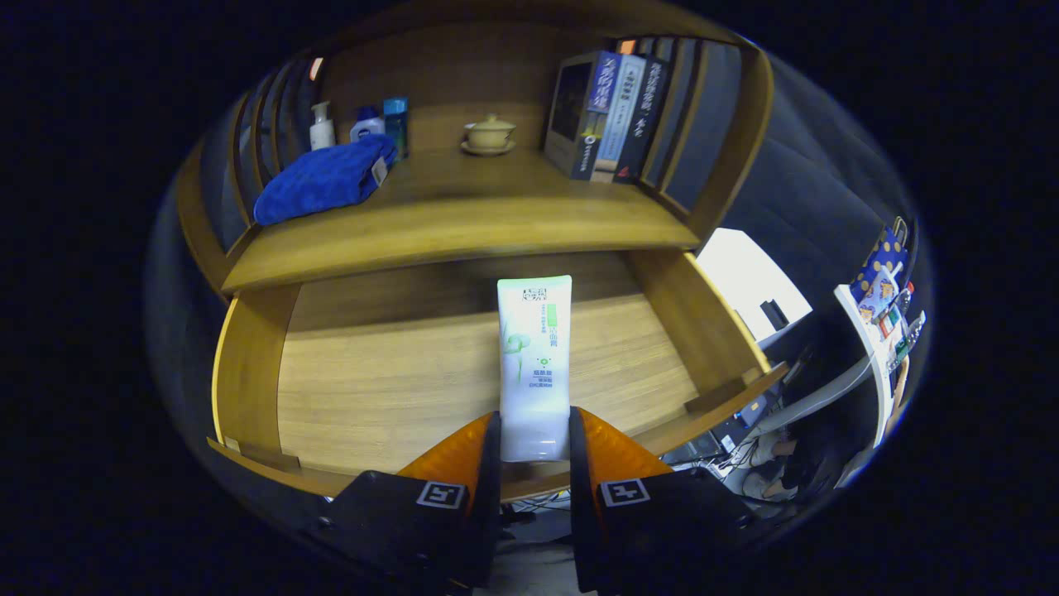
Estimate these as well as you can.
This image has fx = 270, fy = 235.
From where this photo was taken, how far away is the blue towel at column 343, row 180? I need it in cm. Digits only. 20.6
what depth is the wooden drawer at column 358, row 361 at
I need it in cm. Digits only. 23.9
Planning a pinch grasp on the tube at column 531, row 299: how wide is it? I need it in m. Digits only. 0.037
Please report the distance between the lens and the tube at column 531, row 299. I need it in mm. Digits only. 154
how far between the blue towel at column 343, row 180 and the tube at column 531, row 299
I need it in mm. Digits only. 268
